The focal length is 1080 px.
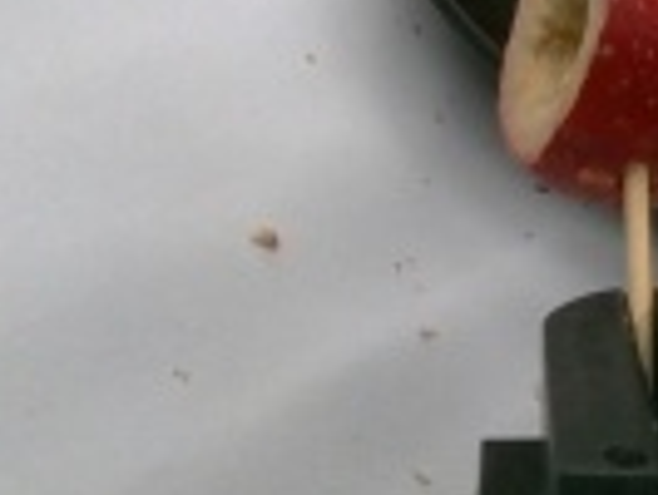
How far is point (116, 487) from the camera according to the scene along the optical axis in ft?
0.510

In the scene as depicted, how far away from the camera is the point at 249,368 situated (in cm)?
16.8

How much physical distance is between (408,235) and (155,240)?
0.136 ft

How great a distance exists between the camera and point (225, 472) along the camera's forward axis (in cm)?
15.6

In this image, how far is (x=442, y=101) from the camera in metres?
0.209

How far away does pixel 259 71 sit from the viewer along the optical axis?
0.700ft

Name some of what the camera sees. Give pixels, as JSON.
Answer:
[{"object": "skewer", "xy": [630, 240]}]

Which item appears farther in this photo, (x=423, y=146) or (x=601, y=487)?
(x=423, y=146)

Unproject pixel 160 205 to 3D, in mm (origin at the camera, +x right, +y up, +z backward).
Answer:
(-27, 7, -191)

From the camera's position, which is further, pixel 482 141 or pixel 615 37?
pixel 482 141

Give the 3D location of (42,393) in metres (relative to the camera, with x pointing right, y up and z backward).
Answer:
(-0.041, -0.022, -0.166)

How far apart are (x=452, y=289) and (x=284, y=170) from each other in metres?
0.039

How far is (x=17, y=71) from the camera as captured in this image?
0.213 meters

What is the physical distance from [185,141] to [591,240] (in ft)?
0.244

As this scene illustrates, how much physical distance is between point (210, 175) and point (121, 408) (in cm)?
4.9

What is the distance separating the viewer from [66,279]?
18.0 centimetres

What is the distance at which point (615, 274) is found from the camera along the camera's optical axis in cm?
18.0
